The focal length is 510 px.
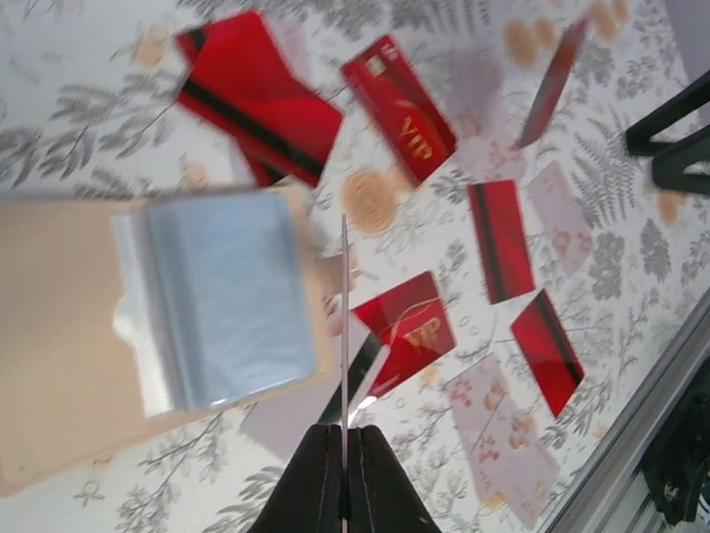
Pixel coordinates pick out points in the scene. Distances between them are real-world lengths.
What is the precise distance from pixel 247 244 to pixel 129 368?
78mm

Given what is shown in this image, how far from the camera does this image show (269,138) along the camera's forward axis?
27.0 centimetres

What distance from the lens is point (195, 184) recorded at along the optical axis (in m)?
0.25

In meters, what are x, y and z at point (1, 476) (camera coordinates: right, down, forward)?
(-0.125, 0.074, 0.174)

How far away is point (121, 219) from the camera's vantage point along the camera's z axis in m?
0.22

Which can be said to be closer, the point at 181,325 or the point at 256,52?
the point at 181,325

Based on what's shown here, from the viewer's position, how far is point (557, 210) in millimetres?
420

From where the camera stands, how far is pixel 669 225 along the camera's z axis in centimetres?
53.3

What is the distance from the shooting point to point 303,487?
0.07 meters

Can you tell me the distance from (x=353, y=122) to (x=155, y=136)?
0.392 feet

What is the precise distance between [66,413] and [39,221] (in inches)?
2.92

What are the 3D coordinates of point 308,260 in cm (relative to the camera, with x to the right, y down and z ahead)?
(-2.5, -0.3, 27.5)

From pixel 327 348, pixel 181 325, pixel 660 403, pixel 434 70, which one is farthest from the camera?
pixel 660 403

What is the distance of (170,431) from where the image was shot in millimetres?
229

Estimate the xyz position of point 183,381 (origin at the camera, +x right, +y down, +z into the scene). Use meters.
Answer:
(-0.078, 0.052, 0.230)

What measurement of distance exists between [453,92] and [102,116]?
0.766 feet

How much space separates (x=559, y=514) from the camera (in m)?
0.38

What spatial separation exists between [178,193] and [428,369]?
182mm

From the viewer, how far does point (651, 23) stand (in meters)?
0.56

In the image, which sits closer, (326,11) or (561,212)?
(326,11)

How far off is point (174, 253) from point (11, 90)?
9.3 cm

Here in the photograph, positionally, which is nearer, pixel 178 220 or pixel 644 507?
pixel 178 220

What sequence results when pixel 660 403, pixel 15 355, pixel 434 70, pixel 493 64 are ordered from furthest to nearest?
pixel 660 403 → pixel 493 64 → pixel 434 70 → pixel 15 355
